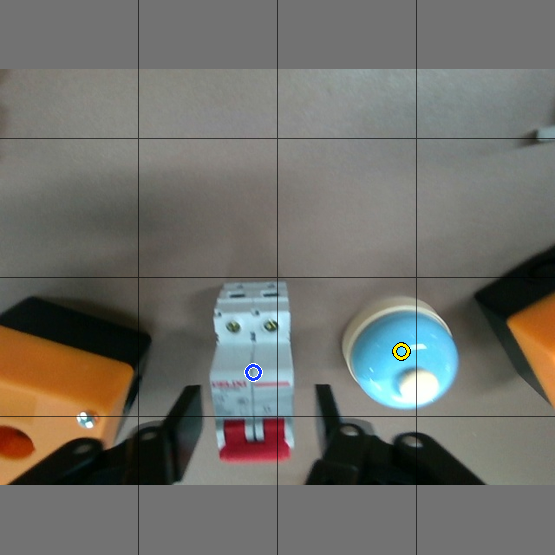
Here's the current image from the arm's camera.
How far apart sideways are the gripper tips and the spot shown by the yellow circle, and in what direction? That's 7.3 centimetres right.
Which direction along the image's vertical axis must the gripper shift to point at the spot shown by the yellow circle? Up, in the image.
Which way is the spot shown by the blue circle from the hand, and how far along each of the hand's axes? You'd move 0.1 centimetres left, 2.0 centimetres up and 1.5 centimetres back.
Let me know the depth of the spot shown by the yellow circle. About 17.2 centimetres.
